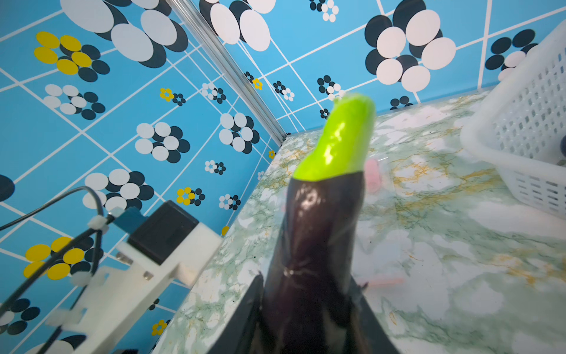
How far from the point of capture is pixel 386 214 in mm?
316

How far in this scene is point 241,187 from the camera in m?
0.657

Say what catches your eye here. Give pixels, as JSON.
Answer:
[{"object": "dark purple eggplant", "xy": [321, 221]}]

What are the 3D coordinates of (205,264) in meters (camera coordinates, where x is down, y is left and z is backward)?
(0.053, 0.056, -0.123)

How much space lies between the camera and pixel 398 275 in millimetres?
253

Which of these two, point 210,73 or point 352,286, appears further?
point 210,73

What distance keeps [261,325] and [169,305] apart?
57.3cm

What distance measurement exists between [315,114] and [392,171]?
33.3 cm

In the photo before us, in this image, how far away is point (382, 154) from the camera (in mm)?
403

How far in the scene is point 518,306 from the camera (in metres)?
0.183

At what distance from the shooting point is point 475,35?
34.1 centimetres

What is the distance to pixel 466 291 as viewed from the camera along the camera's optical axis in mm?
209

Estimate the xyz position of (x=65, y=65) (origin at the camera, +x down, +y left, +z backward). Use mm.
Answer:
(-197, 452, -390)

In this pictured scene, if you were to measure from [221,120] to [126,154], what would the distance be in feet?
0.836

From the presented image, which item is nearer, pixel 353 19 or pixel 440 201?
pixel 440 201

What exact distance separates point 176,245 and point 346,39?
19.14 inches

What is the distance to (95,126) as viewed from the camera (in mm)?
418

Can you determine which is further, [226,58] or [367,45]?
[226,58]
